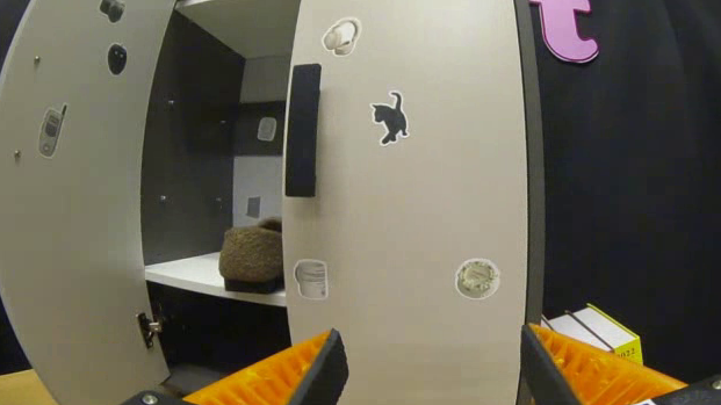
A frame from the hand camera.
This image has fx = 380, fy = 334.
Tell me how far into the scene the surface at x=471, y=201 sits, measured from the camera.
35.1 cm.
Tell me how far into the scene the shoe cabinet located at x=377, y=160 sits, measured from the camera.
37.0 cm.
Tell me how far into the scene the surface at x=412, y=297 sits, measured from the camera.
36.9 cm.
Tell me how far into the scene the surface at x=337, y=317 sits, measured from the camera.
38.8 cm.
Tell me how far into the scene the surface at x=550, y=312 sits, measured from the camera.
74.6 cm.
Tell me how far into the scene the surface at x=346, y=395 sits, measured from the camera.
39.3 cm.
